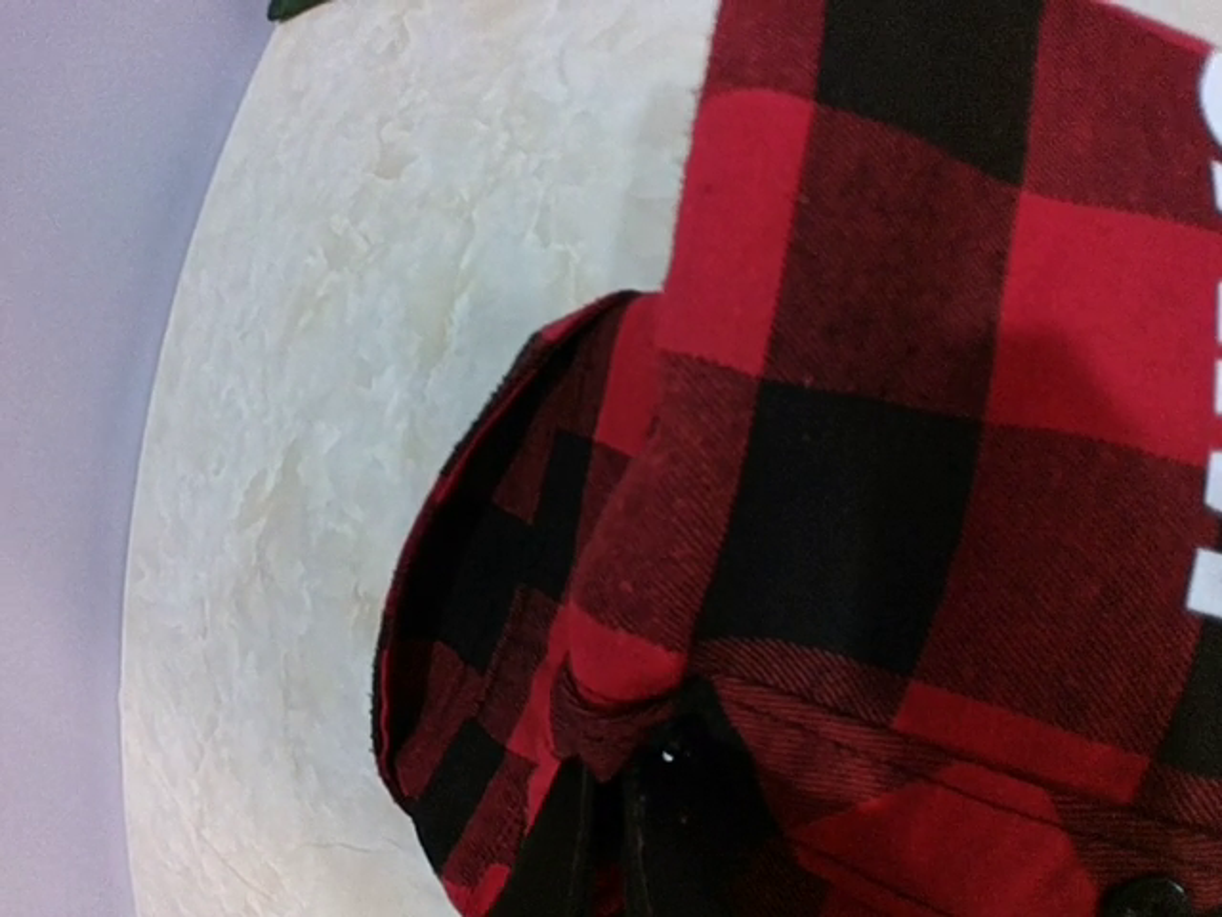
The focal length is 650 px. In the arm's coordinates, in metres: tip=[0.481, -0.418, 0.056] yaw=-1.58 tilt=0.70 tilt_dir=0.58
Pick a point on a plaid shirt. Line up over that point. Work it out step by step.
Plaid shirt: at (804, 549)
Where the gripper would land: (608, 785)
Error right in the picture ≈ 0.029 m
Error up in the picture ≈ 0.037 m
Picture right, in the arm's axes = (cos(yaw), sin(yaw)) = (cos(-1.58), sin(-1.58)) = (-0.009, -1.000)
Picture up, in the arm's axes = (-sin(yaw), cos(yaw)) = (1.000, -0.009)
Move = error right × picture right + error up × picture up = 0.029 × (-0.009, -1.000) + 0.037 × (1.000, -0.009) = (0.037, -0.029) m
Goal = tip + move = (0.481, -0.418) + (0.037, -0.029) = (0.518, -0.447) m
Distance to move = √(0.037² + (-0.029)²) = 0.047 m
Lined up before the move (within 0.02 m)? 0.047 ≥ 0.02, so no
